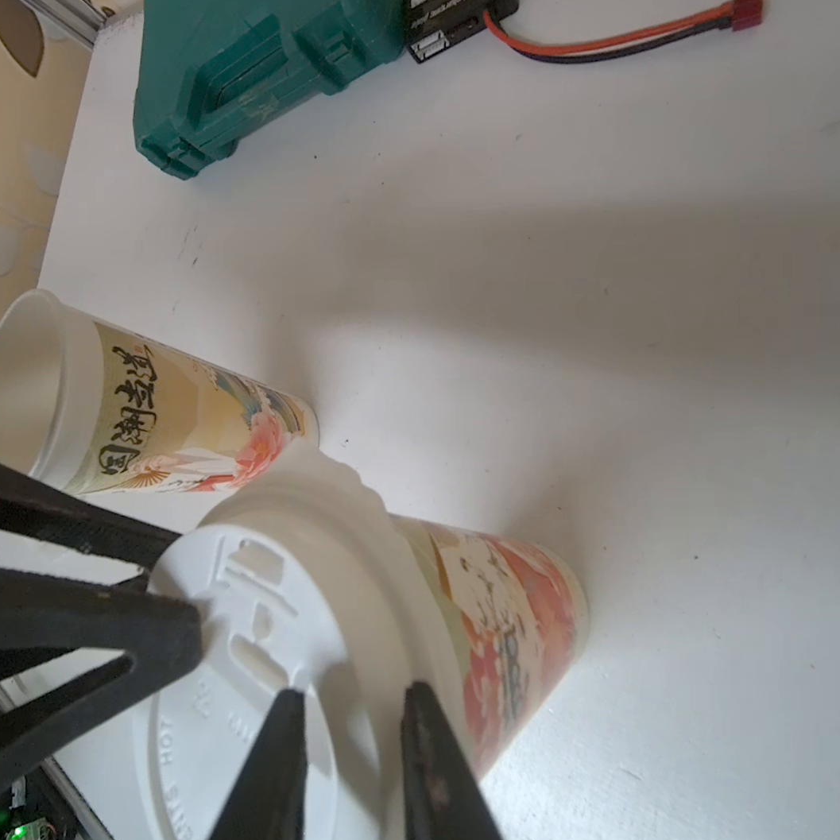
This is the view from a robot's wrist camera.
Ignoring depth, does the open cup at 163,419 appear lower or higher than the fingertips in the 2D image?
higher
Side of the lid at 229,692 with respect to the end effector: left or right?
left
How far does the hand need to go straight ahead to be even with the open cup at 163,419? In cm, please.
15.8cm
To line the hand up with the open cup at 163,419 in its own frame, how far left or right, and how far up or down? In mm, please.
left 87mm, down 25mm
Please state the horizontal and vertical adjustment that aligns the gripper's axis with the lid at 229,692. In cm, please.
left 2.8cm, down 2.1cm
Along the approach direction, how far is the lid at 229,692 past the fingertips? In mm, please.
21mm
